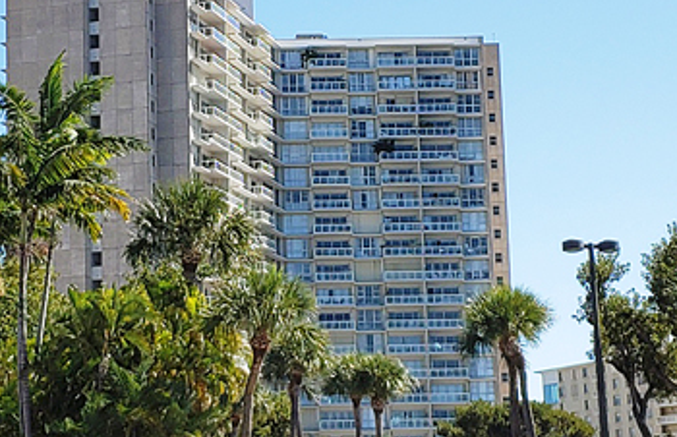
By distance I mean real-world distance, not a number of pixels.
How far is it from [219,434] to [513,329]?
19492 mm

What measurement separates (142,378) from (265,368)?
2580cm

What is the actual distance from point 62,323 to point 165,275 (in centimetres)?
407

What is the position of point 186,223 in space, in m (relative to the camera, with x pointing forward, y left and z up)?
(41.17, 4.26, -0.13)

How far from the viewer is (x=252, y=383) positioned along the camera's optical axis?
4135 cm

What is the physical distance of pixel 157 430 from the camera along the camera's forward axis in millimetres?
35842

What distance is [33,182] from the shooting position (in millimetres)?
36555

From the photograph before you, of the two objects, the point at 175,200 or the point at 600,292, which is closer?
the point at 175,200

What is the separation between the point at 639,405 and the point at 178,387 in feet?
102

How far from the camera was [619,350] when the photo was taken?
197 ft

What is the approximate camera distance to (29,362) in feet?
130

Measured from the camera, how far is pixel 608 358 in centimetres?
6142

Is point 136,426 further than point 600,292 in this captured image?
No

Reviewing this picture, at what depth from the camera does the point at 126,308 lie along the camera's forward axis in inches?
1493

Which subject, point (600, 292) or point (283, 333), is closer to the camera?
point (283, 333)

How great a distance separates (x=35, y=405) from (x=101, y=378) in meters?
2.68

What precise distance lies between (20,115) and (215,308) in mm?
7224

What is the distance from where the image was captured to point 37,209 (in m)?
37.1

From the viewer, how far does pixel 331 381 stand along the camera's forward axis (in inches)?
2767

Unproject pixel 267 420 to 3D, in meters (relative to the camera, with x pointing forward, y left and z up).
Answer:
(71.91, 3.43, -10.03)

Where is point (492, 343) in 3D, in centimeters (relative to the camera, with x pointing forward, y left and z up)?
(5546, -601, -489)
